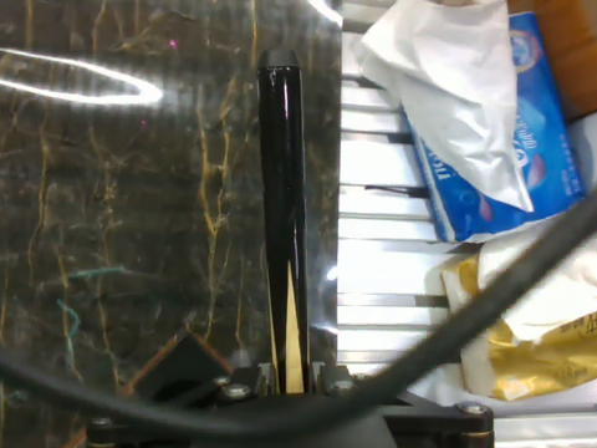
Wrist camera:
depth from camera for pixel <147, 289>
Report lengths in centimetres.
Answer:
approximately 36.8 centimetres
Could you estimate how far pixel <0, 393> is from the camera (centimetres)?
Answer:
approximately 34.5 centimetres
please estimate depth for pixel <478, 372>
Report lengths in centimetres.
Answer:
approximately 38.7 centimetres
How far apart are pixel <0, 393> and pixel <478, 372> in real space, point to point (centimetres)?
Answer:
approximately 30.7 centimetres
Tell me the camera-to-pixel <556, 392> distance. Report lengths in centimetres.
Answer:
approximately 39.6 centimetres
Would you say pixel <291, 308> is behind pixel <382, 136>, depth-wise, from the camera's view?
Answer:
no
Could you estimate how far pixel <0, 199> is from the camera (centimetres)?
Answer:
approximately 35.4 centimetres
